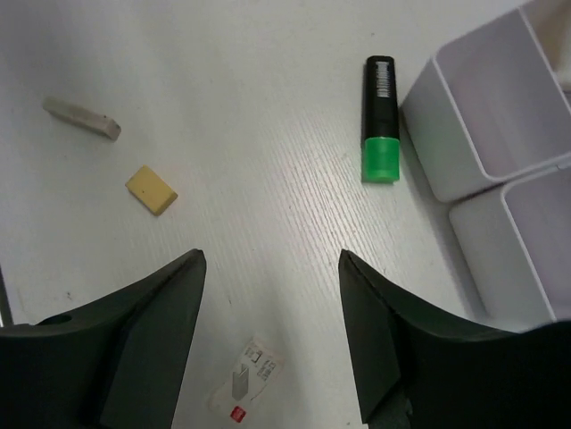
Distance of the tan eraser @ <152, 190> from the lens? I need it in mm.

262 millimeters

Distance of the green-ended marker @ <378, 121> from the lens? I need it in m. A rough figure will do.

0.27 meters

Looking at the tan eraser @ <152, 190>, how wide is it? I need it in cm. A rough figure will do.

2 centimeters

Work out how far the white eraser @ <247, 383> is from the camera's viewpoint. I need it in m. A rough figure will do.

0.24 meters

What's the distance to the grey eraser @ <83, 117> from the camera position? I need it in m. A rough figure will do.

0.26 meters

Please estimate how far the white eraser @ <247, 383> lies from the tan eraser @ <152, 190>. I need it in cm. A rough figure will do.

16 centimeters

